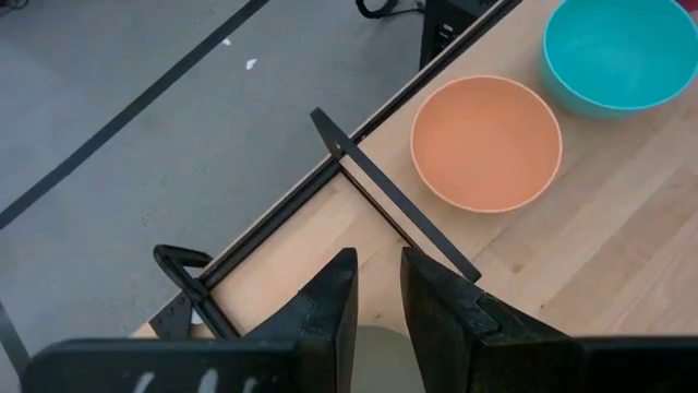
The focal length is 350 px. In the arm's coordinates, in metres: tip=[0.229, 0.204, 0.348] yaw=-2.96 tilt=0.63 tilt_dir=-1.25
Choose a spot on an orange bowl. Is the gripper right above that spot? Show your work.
Orange bowl: at (485, 141)
Going straight down, the gripper lands at: (390, 289)
Error right in the picture ≈ 0.115 m
Error up in the picture ≈ 0.162 m
Picture right, in the arm's axes = (cos(yaw), sin(yaw)) = (cos(-2.96), sin(-2.96)) = (-0.984, -0.181)
Picture up, in the arm's axes = (-sin(yaw), cos(yaw)) = (0.181, -0.984)
Move = error right × picture right + error up × picture up = 0.115 × (-0.984, -0.181) + 0.162 × (0.181, -0.984) = (-0.084, -0.180) m
New position = tip + move = (0.229, 0.204) + (-0.084, -0.180) = (0.145, 0.024) m
Distance to move = √((-0.084)² + (-0.180)²) = 0.199 m
Lined up (within 0.02 m)? 0.199 ≥ 0.02, so no
